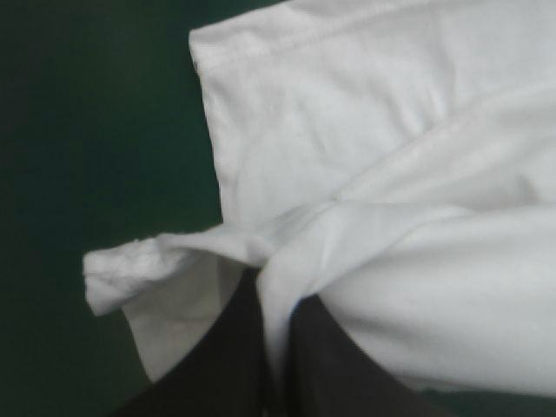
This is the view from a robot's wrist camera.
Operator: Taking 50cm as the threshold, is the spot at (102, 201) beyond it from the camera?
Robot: No
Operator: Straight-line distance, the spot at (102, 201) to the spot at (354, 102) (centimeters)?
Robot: 14.2cm
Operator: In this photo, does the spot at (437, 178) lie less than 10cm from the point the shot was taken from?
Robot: No
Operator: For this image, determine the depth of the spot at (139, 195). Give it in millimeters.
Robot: 229mm
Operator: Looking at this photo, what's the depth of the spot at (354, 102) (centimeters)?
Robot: 21.1cm
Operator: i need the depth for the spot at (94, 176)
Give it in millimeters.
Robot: 233mm
